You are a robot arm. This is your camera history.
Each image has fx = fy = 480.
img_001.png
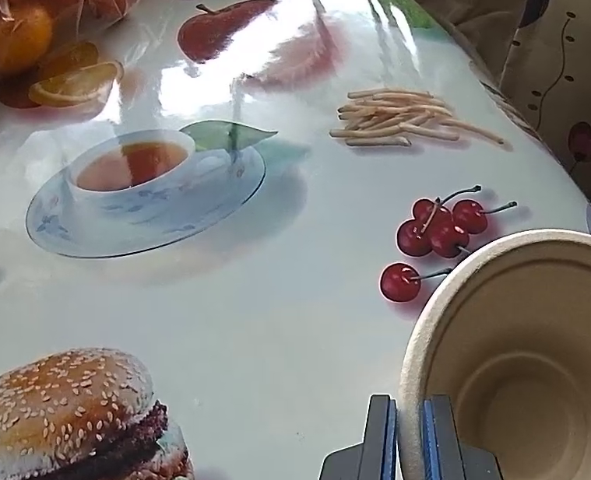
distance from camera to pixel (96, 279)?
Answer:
17.9 cm
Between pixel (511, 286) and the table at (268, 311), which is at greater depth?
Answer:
The table at (268, 311)
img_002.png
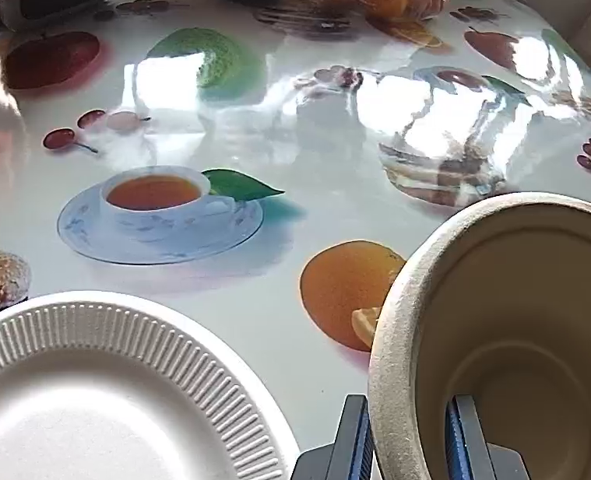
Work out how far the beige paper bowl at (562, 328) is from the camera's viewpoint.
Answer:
14.9 cm
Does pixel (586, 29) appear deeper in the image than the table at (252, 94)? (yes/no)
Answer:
Yes
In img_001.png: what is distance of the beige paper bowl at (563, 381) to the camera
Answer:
16.2 cm
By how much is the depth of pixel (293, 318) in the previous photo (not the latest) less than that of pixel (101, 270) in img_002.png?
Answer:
3.8 cm
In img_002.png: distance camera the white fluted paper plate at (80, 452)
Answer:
16.3 cm
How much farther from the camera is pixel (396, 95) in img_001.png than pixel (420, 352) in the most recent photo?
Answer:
12.4 cm
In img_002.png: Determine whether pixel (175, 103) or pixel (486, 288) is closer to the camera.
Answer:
Pixel (486, 288)
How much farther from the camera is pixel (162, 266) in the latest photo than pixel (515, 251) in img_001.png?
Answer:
8.5 cm
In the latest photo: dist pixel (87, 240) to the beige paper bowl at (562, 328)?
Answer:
21.9 cm
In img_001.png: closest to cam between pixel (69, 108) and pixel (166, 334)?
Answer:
Pixel (166, 334)
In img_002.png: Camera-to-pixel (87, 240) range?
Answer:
23.0 cm
